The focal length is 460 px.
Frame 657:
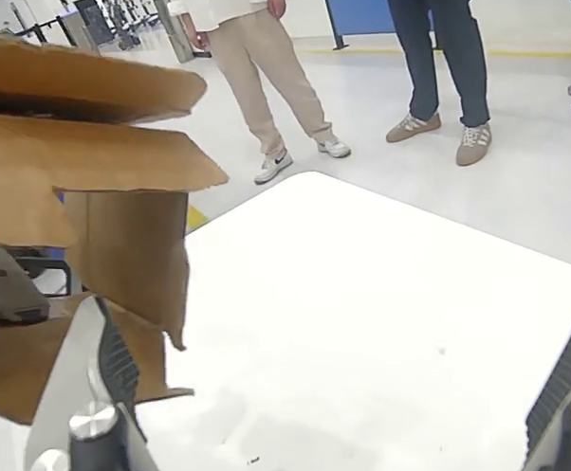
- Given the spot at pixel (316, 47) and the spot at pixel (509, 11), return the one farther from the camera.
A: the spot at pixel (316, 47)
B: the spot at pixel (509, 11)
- A
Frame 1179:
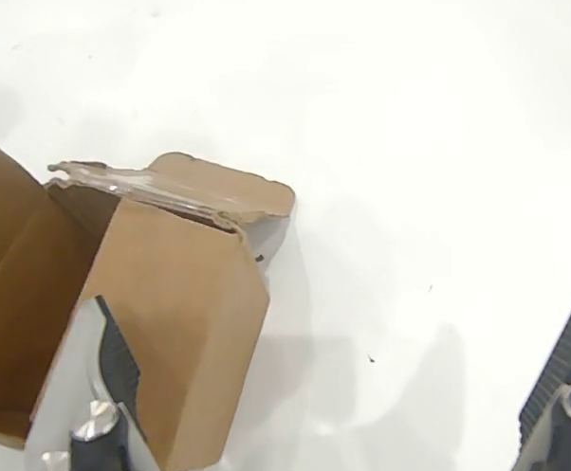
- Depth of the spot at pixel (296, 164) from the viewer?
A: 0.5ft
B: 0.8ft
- B
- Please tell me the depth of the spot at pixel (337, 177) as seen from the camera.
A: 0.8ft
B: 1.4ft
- A
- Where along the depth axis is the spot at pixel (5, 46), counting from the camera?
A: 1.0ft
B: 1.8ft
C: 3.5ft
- A
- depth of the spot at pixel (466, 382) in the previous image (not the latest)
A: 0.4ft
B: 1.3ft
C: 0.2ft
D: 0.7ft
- B
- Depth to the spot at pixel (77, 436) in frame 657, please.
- 0.3ft
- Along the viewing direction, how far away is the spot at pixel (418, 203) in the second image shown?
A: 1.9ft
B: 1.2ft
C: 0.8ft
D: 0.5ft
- C
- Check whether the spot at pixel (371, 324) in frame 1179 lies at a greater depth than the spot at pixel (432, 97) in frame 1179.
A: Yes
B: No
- B
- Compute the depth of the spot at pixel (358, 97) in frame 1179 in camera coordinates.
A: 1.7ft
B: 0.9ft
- B
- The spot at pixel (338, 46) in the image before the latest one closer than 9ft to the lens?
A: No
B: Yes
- A
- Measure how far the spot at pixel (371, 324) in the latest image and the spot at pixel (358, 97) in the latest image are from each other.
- 0.5ft
